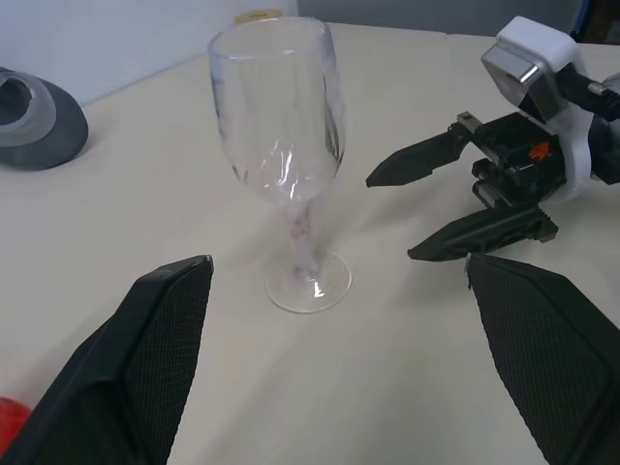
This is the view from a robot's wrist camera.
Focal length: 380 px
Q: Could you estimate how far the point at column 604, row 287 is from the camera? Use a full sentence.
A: From the viewpoint of this photo, the point at column 604, row 287 is 26.1 cm away.
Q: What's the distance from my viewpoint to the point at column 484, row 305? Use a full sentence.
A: The camera sees the point at column 484, row 305 at a depth of 9.4 cm.
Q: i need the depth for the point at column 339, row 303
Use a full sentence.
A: In this image, the depth of the point at column 339, row 303 is roughly 27.4 cm.
